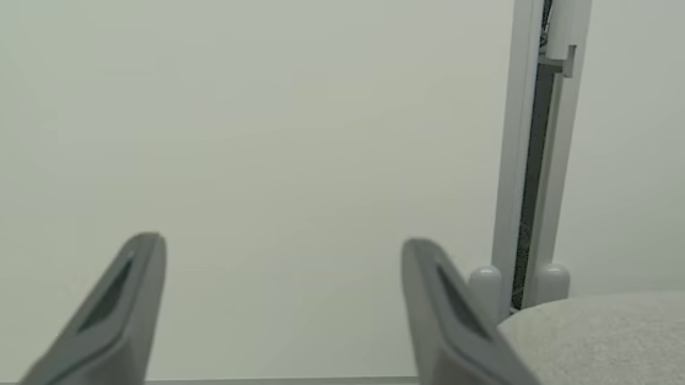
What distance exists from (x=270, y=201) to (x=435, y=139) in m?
0.203

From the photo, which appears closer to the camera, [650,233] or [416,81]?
[416,81]

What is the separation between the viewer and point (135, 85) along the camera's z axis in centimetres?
65.7

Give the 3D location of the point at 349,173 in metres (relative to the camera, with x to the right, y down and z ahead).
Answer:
(0.006, -0.021, 0.706)

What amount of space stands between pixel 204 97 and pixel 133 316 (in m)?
0.606

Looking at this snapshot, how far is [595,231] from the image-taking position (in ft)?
2.460

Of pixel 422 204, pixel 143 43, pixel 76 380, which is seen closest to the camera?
pixel 76 380

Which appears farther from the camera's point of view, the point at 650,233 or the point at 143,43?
the point at 650,233

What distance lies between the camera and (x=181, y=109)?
0.669 m

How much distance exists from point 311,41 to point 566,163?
324 mm

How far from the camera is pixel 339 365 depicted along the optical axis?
80.1 centimetres

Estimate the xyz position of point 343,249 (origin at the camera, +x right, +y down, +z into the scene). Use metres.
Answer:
(-0.001, 0.071, 0.740)

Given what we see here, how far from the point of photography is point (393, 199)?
0.720m

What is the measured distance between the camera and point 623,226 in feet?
2.455

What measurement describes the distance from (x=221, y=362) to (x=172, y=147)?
303mm

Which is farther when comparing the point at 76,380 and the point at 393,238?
the point at 393,238

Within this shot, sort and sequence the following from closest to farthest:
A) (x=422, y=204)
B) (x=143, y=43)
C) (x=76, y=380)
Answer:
1. (x=76, y=380)
2. (x=143, y=43)
3. (x=422, y=204)

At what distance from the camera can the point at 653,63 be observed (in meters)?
0.679

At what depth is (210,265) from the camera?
2.421 feet

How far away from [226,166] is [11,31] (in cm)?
27.4

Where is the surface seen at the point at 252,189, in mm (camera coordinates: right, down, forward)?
(-109, -3, 706)

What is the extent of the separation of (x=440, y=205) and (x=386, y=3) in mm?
240

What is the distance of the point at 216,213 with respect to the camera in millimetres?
715
